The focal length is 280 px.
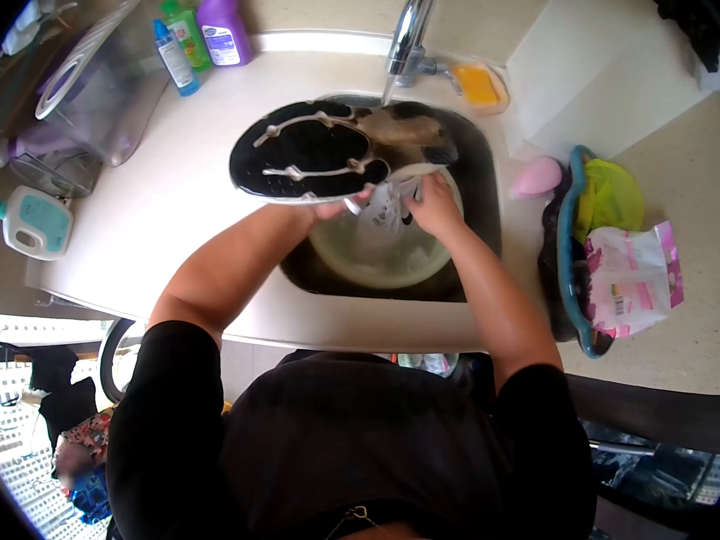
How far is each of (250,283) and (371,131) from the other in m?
0.21

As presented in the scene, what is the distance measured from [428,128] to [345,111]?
0.12m

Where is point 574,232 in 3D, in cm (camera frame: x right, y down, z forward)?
(40.1, -6.7, 40.1)

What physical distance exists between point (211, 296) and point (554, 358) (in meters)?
0.39

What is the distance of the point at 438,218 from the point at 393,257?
0.18 meters

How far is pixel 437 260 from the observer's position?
545 mm

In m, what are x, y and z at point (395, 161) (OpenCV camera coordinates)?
(0.035, -0.109, 0.261)

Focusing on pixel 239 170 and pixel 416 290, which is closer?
pixel 239 170

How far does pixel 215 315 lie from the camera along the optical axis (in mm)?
269

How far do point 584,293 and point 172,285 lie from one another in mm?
584

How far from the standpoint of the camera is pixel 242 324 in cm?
37.7

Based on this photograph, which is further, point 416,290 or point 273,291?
point 416,290

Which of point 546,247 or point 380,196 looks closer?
point 546,247

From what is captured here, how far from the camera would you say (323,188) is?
230 millimetres

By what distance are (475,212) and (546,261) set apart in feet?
0.60

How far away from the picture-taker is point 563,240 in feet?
1.11

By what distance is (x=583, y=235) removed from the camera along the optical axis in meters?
0.40

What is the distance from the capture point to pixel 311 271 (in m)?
0.55

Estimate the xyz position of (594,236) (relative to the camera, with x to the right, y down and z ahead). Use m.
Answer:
(0.401, -0.054, 0.346)

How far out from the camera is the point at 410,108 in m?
0.30

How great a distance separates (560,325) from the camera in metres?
0.39

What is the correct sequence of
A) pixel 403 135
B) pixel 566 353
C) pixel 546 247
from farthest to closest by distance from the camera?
pixel 566 353 > pixel 546 247 > pixel 403 135

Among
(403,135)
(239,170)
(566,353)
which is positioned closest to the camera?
(239,170)
